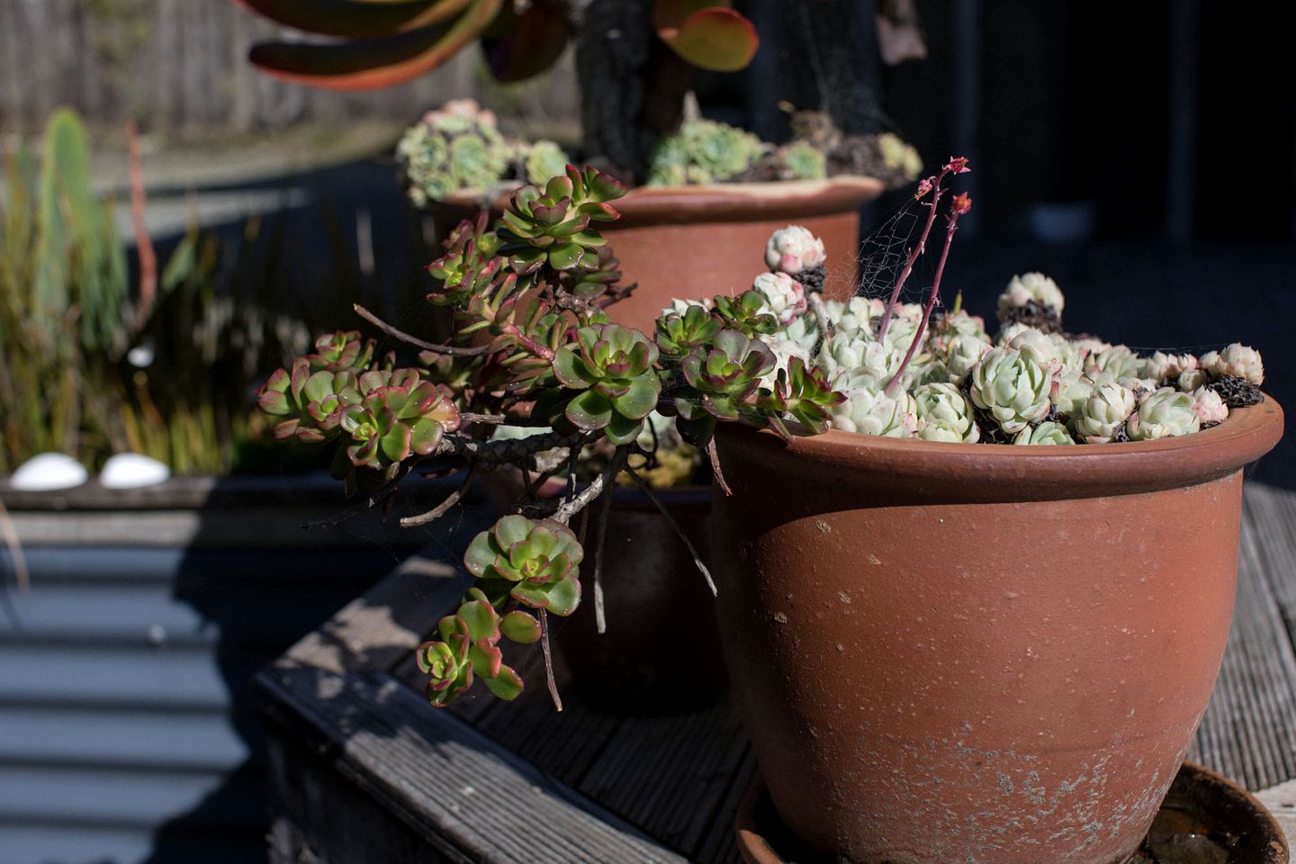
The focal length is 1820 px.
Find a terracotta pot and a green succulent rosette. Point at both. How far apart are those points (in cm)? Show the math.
Terracotta pot: pixel (713, 236), depth ≈ 121.0 cm
Green succulent rosette: pixel (559, 221), depth ≈ 87.9 cm
Offset across the image ≈ 9.1 cm
Depth offset = 121.0 - 87.9 = 33.1 cm
Straight-line distance = √(offset across the image² + depth offset²) = √(9.1² + 33.1²) = 34.3 cm
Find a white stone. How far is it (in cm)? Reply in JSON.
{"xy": [49, 473], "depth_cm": 168.0}
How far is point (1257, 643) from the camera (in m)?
1.21
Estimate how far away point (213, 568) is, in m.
1.66
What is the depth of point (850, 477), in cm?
83.4
